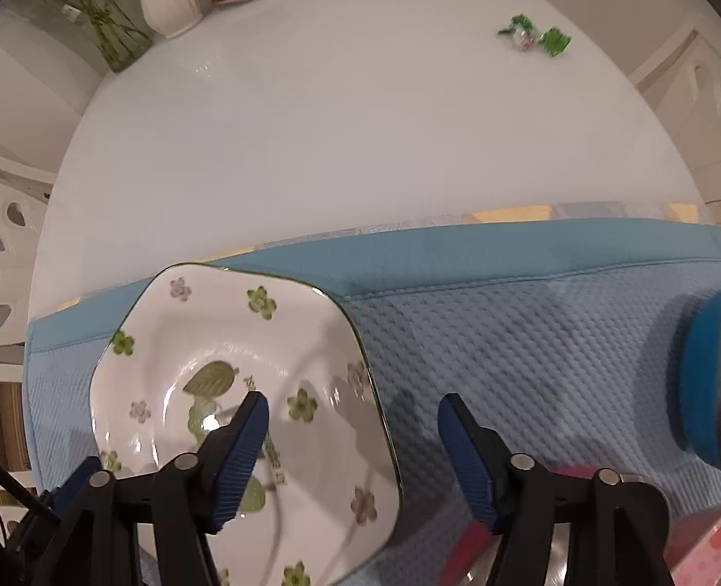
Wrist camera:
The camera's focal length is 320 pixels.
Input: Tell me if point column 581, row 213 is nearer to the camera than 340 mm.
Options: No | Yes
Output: Yes
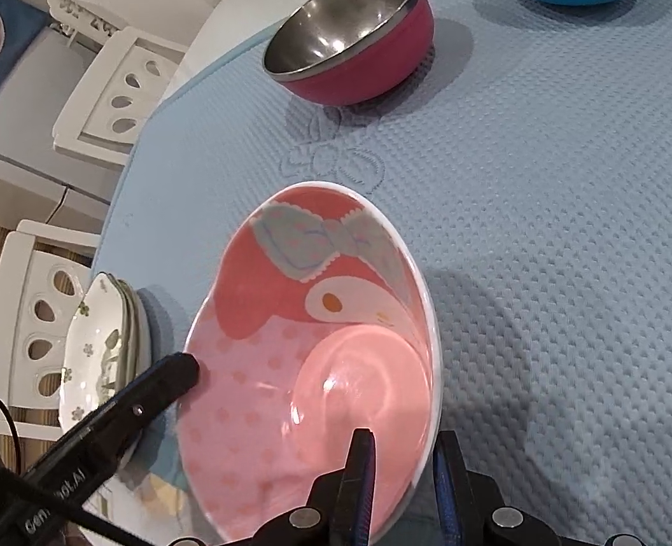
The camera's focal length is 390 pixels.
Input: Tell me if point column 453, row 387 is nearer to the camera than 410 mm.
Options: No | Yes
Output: Yes
